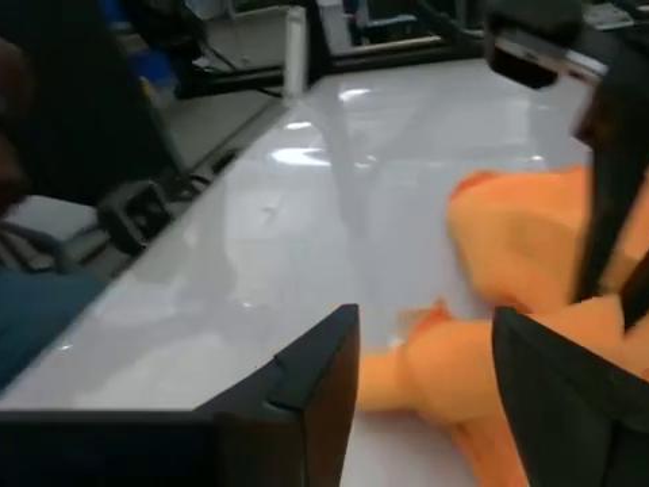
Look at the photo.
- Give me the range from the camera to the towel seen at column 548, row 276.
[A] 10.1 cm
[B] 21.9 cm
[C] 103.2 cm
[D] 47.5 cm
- [B] 21.9 cm
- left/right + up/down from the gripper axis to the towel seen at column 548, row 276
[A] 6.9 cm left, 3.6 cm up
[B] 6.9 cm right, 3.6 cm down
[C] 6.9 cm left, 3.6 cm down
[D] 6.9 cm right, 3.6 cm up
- [B] 6.9 cm right, 3.6 cm down
